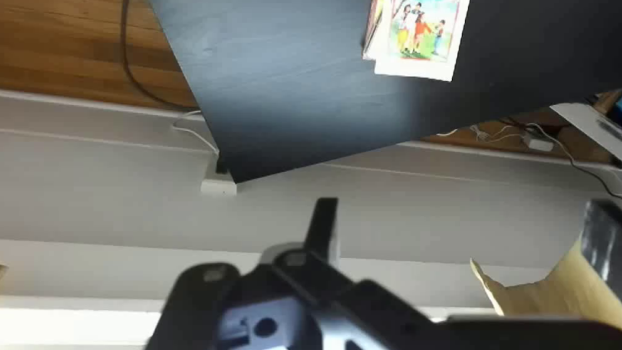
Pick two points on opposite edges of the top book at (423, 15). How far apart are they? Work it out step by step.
Real size ≈ 15.5 cm
Endpoints: (371, 6), (464, 23)
Size in the image = √((464 − 371)² + (23 − 6)²) = 95 px
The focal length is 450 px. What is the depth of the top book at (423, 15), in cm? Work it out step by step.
Depth = focal length × real size / size in the image = 450 × 15.5 / 95 = 73.4 cm
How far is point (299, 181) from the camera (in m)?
1.179
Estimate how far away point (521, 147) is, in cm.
157.1
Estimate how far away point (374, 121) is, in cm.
87.3
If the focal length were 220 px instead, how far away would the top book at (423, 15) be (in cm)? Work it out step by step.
Depth = focal length × real size / size in the image = 220 × 15.5 / 95 = 35.9 cm
